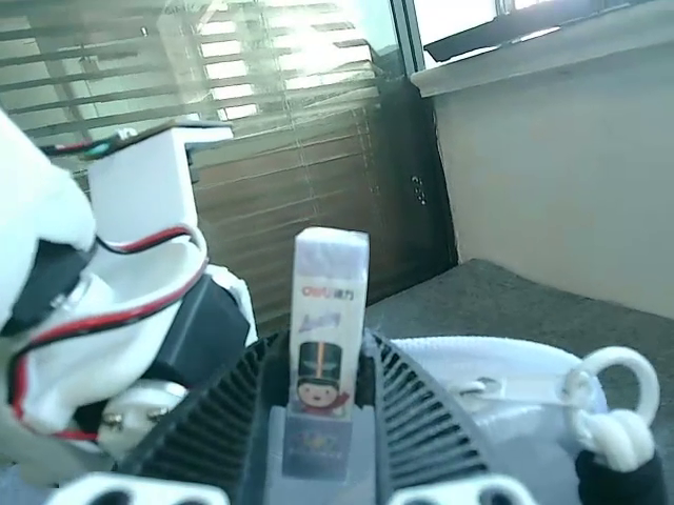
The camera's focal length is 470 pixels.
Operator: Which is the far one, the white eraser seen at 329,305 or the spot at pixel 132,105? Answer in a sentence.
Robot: Of the white eraser seen at 329,305 and the spot at pixel 132,105, the more remote from the camera is the spot at pixel 132,105.
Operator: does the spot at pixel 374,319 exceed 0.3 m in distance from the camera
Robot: Yep
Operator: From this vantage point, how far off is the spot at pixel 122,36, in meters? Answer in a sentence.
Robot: The range from the camera to the spot at pixel 122,36 is 0.515 m.
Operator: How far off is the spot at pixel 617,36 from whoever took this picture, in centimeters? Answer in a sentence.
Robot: The spot at pixel 617,36 is at a depth of 37.3 cm.
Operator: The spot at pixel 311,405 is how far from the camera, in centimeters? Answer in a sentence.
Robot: In this image, the depth of the spot at pixel 311,405 is roughly 12.1 cm.
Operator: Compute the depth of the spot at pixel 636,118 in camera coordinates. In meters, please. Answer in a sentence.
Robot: Looking through the camera, the spot at pixel 636,118 is about 0.405 m away.
